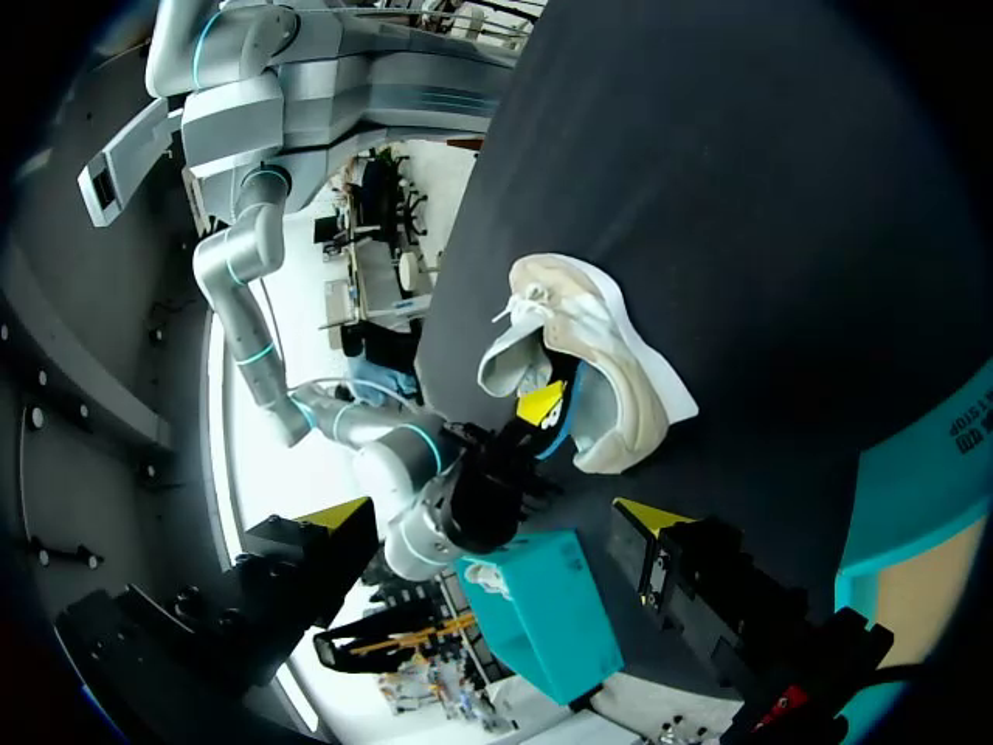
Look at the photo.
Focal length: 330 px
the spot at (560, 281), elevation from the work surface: 55 millimeters
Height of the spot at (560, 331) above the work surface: 89 millimeters
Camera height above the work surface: 279 millimeters
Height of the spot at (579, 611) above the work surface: 47 millimeters
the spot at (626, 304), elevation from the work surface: 0 millimeters
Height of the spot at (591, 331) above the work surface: 63 millimeters
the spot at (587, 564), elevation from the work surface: 0 millimeters
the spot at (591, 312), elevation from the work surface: 50 millimeters
